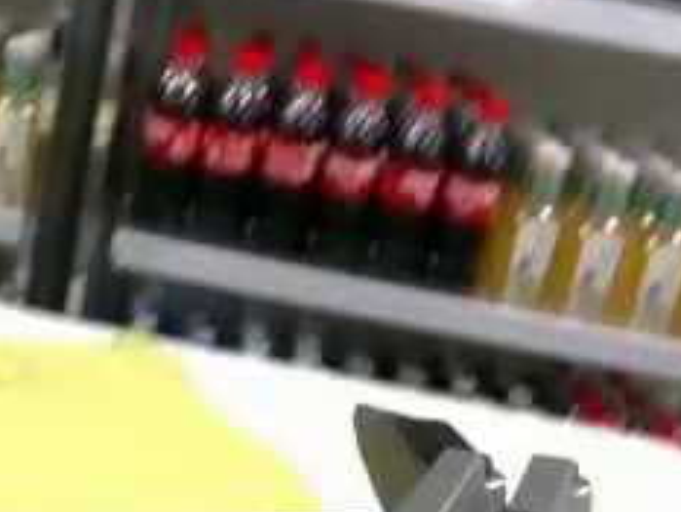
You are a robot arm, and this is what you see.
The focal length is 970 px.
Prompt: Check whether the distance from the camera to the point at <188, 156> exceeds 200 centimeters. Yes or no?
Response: No.

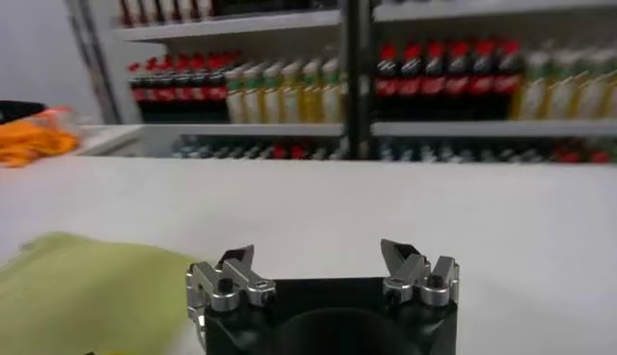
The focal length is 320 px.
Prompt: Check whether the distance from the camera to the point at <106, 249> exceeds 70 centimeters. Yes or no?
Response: No.

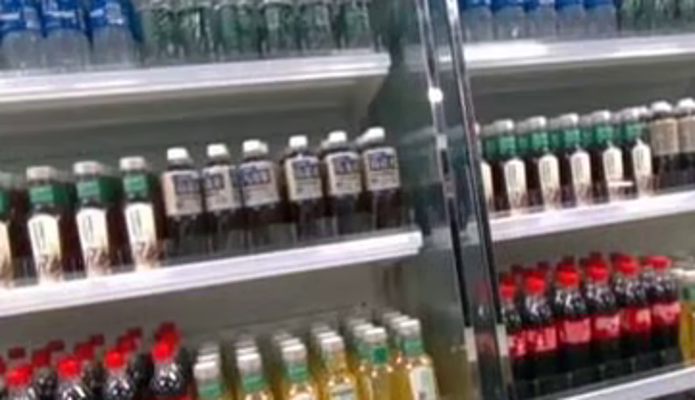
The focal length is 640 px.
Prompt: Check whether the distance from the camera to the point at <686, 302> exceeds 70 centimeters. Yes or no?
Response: Yes.

